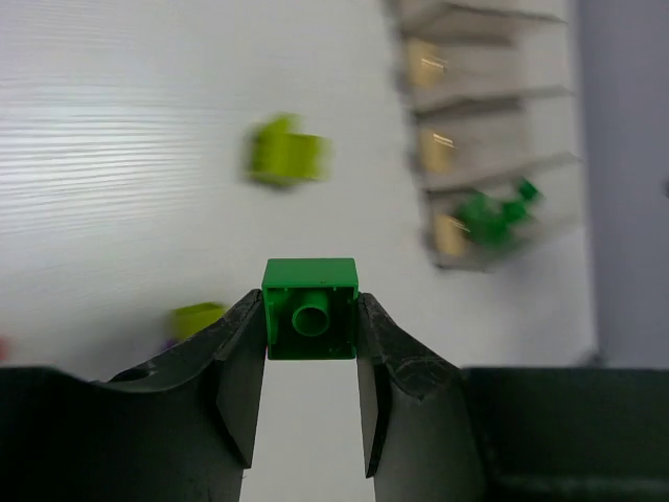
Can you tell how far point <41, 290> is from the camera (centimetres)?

I'd say 23.7 centimetres.

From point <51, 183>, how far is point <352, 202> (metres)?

The distance is about 0.230 metres.

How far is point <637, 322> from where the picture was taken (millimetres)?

Point <637, 322> sits about 677 millimetres away.

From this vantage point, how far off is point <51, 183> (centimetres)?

Depth: 24.0 centimetres.

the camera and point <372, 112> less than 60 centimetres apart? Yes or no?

Yes

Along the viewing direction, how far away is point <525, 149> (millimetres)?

Roughly 546 millimetres from the viewpoint.

